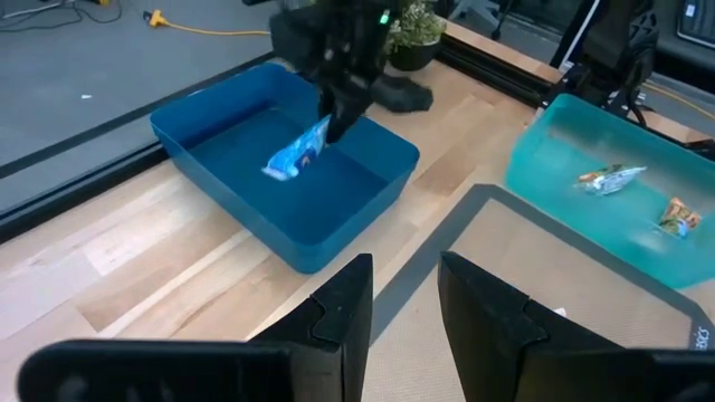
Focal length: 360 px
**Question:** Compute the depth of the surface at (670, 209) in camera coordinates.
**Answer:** approx. 0.466 m

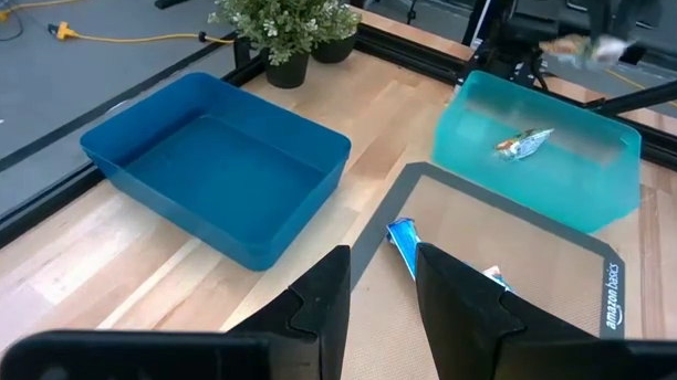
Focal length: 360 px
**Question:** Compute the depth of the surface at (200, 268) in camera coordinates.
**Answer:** approx. 0.373 m

